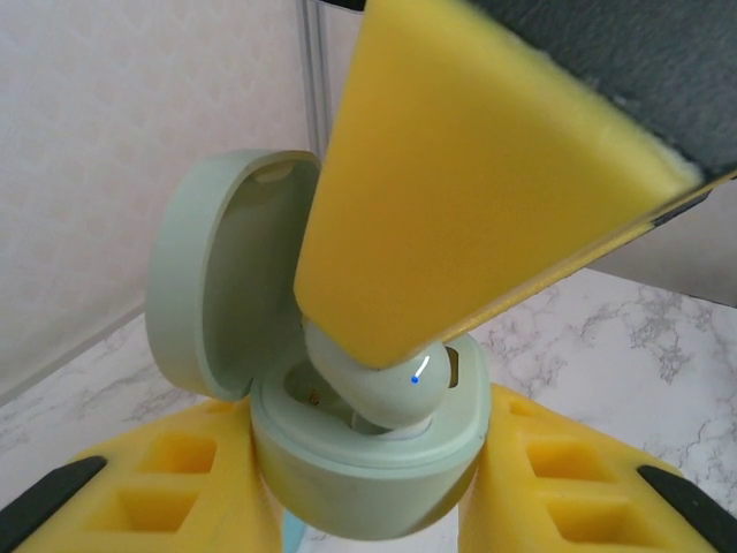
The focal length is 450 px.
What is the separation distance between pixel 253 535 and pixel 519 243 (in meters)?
0.056

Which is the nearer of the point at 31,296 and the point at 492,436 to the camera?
the point at 492,436

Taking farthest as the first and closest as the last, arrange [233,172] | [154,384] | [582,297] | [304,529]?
[582,297]
[154,384]
[304,529]
[233,172]

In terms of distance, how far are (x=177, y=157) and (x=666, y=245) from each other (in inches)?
27.87

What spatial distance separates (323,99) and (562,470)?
82.6 cm

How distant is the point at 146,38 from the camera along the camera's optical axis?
0.524 metres

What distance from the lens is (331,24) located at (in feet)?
2.441

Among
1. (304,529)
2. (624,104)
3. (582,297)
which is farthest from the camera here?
(582,297)

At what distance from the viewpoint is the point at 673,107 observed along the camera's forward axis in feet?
0.116

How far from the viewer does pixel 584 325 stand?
558 millimetres

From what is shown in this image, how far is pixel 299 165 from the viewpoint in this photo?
0.084 meters

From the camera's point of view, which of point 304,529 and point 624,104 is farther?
point 304,529

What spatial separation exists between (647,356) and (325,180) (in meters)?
0.581

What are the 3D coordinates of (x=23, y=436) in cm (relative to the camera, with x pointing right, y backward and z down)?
(-34.3, -44.4, 16.0)

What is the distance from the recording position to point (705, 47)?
0.118ft

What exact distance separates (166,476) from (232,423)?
0.014 metres

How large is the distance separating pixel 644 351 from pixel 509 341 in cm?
15.4

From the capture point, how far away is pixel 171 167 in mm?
609

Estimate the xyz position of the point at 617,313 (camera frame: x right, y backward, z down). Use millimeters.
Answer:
(324, -575, 49)

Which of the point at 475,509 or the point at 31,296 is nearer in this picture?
the point at 475,509

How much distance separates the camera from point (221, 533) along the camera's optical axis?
51 mm

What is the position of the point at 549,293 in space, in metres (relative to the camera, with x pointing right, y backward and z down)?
(0.250, -0.611, 0.024)

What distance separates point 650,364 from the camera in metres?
0.505
